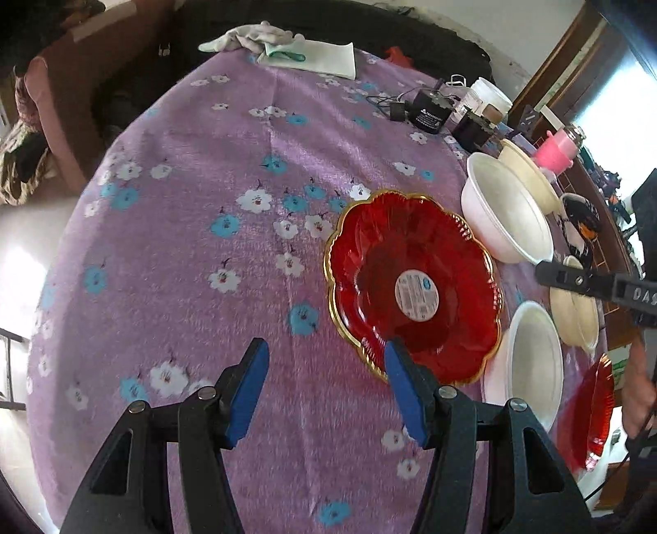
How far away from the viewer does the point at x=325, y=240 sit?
Approx. 201mm.
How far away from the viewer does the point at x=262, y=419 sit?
Approx. 139mm.
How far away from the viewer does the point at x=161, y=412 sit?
Approx. 63mm.
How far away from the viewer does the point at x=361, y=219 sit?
Approx. 192mm.
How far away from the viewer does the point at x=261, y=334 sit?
Approx. 161mm.
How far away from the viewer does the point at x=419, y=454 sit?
Approx. 150mm.
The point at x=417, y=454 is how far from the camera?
Approx. 150mm.
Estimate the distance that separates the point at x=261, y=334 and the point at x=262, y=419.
Approx. 58mm.
